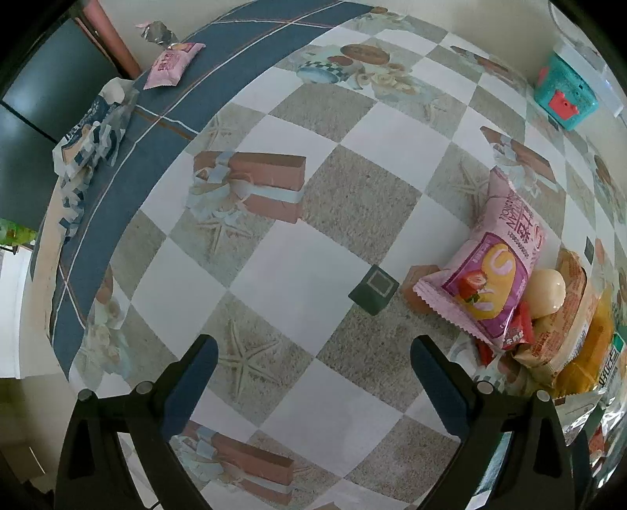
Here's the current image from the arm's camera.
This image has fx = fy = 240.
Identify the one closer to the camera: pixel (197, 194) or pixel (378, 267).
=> In this photo, of pixel (197, 194) and pixel (378, 267), the one closer to the camera is pixel (378, 267).
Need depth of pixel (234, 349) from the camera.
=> The range from the camera to pixel (234, 349) is 0.136 m.
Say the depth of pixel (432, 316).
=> Looking through the camera, pixel (432, 316) is about 0.128 m away.
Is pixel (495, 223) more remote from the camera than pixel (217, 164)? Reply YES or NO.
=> NO
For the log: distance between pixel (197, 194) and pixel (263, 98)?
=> The actual distance between pixel (197, 194) and pixel (263, 98) is close to 0.103 m.
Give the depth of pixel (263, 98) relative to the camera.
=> The picture puts pixel (263, 98) at a depth of 0.167 m.
